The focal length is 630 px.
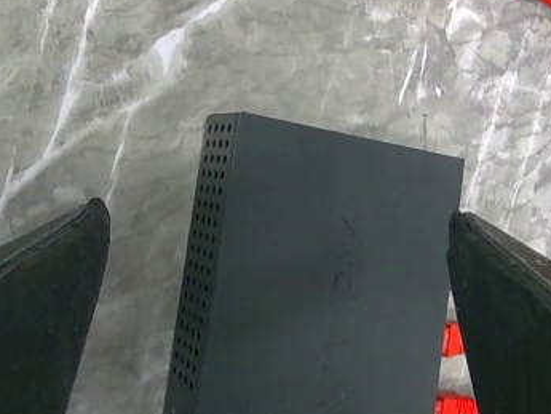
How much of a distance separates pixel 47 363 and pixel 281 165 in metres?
0.101

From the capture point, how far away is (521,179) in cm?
29.4

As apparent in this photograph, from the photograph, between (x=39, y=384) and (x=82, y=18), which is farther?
(x=82, y=18)

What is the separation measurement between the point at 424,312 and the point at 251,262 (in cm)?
7.6

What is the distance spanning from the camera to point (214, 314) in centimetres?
19.4

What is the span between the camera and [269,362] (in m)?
0.204

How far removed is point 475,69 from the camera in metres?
0.274

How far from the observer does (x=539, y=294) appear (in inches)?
3.68

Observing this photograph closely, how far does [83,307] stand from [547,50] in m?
0.256

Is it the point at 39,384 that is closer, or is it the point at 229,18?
the point at 39,384

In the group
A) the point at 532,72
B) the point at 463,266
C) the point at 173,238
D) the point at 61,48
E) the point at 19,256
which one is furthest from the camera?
the point at 532,72

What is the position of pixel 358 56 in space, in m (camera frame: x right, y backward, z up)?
(0.033, -0.242, 0.059)

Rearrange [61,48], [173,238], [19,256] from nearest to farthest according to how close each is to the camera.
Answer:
[19,256], [61,48], [173,238]

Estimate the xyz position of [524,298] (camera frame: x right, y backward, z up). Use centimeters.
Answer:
(3.9, -9.8, -1.4)

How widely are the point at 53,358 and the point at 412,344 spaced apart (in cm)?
14.6

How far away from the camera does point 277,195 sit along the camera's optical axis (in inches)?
7.92

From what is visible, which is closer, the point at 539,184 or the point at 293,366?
the point at 293,366

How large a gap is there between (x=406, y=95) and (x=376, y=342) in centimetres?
10.1

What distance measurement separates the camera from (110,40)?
0.196m

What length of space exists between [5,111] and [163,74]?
50mm

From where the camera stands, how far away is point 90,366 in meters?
0.203

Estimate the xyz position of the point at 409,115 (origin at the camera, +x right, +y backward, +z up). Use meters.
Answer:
(0.056, -0.257, 0.038)

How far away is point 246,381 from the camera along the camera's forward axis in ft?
0.660
